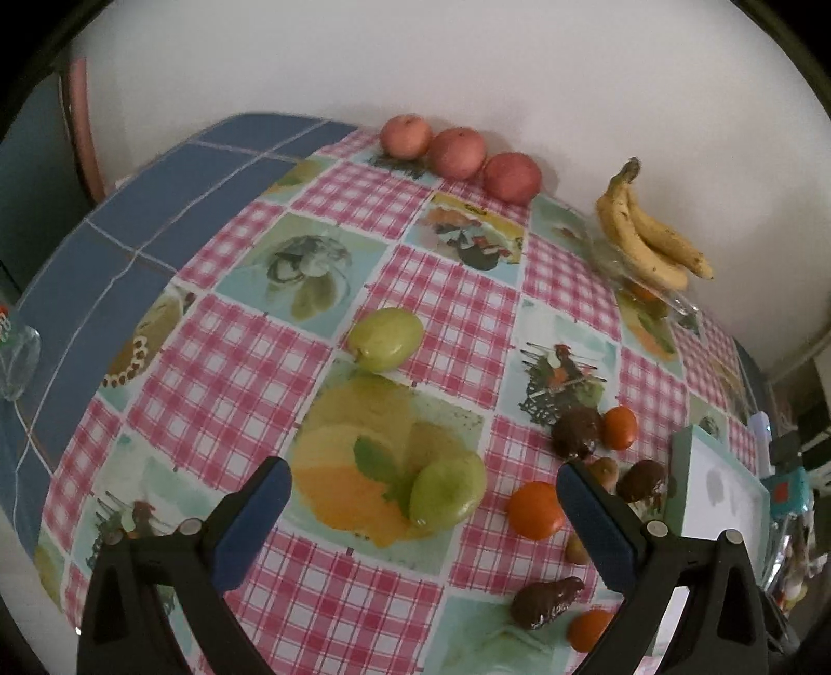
Prompt: left or right: which way does the green fruit @ 385,338 go to reach the orange fruit @ 535,514? Format: JSON
Response: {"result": "right"}

Prompt: In the displayed image, does the orange fruit @ 535,514 lie down or up relative to the green fruit @ 385,338? Format: JSON
Response: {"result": "down"}

Prompt: is the green fruit @ 385,338 narrow enough for a gripper opening of 20 mm? Format: JSON
Response: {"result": false}

